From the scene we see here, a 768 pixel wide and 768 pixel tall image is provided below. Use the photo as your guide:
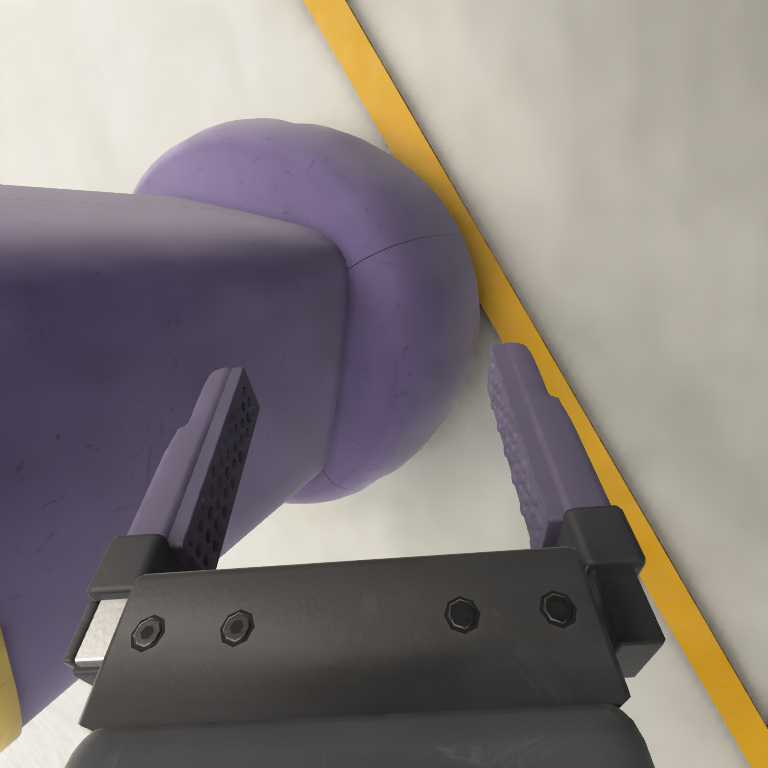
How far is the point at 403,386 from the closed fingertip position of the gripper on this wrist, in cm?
27.2

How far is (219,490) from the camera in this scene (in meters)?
0.104

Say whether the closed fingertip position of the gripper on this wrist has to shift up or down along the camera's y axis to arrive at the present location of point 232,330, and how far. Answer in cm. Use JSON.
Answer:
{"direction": "up", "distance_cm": 3.0}

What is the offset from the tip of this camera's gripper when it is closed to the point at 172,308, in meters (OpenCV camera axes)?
(-0.103, -0.036, 0.095)

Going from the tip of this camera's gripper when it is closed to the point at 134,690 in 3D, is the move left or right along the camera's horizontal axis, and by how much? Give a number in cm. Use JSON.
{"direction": "left", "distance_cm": 2.8}

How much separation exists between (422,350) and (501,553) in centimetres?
33.7

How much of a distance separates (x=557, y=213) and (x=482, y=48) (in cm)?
18.9

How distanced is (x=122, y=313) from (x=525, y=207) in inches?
17.19

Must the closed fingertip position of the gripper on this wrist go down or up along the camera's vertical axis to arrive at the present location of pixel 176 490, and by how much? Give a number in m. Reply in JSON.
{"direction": "down", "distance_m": 0.025}

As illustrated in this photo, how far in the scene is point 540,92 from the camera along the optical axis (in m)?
0.460

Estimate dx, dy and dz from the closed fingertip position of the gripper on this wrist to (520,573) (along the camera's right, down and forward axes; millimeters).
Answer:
(24, 29, -66)

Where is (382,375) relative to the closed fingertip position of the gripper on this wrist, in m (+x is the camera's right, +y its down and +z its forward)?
(0.003, -0.006, 0.267)

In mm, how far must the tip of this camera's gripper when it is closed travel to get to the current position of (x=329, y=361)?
263

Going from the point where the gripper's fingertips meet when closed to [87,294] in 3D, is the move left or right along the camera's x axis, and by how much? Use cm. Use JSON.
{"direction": "left", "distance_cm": 12.2}

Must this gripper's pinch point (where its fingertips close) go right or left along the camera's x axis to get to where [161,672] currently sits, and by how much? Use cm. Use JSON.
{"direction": "left", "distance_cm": 2.5}

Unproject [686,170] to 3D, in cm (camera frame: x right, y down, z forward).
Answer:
(29.3, -20.7, 43.0)

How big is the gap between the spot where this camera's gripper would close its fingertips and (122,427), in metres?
0.151

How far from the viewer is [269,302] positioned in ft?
0.958

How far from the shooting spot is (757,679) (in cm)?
54.4

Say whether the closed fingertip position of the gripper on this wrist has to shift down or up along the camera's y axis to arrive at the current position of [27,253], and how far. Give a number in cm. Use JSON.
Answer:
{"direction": "up", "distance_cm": 5.1}
